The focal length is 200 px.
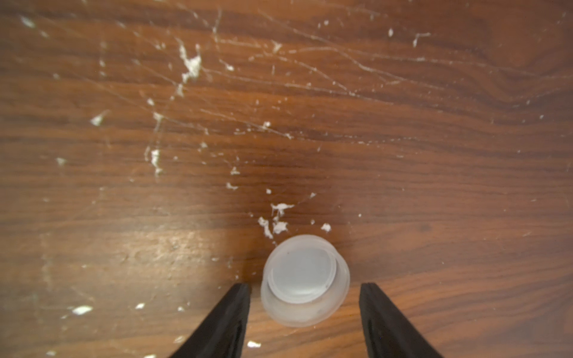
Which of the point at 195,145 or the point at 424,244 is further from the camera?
the point at 424,244

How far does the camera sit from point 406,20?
0.299 ft

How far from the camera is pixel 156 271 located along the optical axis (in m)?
0.092

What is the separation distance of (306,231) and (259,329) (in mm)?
58

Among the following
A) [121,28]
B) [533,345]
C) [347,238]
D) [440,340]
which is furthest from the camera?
[533,345]

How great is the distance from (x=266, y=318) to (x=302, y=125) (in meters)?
0.097

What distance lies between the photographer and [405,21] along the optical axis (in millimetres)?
91

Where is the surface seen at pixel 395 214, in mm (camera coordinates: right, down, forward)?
(55, 18, 112)

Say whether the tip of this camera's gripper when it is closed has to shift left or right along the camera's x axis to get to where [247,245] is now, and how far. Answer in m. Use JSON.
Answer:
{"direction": "left", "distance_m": 0.024}

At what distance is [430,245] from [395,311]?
0.067 metres

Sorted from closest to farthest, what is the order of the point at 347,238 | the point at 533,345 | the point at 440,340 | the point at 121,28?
the point at 121,28, the point at 347,238, the point at 440,340, the point at 533,345

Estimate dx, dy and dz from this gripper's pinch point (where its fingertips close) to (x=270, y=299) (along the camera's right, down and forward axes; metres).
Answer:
(-0.014, 0.007, 0.010)

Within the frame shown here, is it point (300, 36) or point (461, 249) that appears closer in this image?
point (300, 36)

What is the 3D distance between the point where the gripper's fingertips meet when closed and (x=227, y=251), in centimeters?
3.8

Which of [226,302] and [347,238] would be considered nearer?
[226,302]

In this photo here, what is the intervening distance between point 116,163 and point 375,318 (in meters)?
0.117

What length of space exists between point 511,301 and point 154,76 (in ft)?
0.849

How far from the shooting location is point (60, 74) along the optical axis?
0.231 feet

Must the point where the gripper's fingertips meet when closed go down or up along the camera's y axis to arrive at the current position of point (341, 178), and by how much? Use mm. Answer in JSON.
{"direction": "up", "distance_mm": 51}

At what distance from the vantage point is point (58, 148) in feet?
0.244

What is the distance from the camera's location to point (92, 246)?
84mm

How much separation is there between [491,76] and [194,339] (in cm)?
17.2

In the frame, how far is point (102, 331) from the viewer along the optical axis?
0.303 ft

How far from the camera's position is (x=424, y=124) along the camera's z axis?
104 mm

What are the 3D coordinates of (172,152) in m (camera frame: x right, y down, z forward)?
(-0.051, -0.011, 0.083)

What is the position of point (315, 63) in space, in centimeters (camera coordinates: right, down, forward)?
(0.8, -4.7, 8.7)

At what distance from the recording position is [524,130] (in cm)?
11.9
